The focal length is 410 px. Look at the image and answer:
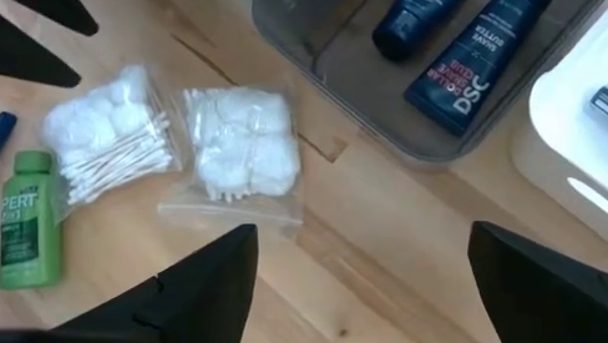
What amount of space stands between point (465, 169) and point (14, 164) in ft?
1.050

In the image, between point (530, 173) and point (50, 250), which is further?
point (50, 250)

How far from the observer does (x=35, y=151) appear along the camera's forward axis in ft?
1.031

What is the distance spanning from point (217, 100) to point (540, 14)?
0.681 feet

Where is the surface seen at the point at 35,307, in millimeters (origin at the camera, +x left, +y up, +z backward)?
(196, -100, -310)

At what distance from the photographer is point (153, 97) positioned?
1.028 feet

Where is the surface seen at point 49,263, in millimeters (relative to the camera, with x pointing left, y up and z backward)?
(177, -64, -295)

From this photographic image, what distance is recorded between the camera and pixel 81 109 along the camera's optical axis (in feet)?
1.002

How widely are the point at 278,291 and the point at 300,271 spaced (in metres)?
0.020

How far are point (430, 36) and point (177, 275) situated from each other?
0.244m

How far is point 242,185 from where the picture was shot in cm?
26.5

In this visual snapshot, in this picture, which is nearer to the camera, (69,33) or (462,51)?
(462,51)

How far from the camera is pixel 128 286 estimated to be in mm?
294

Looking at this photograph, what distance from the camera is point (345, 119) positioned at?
275 millimetres

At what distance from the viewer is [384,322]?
244 millimetres

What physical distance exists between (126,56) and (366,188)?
0.718 ft

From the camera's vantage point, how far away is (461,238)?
0.791 ft

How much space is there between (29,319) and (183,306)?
0.315 meters

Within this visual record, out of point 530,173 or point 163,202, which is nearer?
point 530,173

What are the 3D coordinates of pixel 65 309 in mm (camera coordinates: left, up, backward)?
(171, -100, -303)

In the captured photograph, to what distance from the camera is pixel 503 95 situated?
0.813 feet
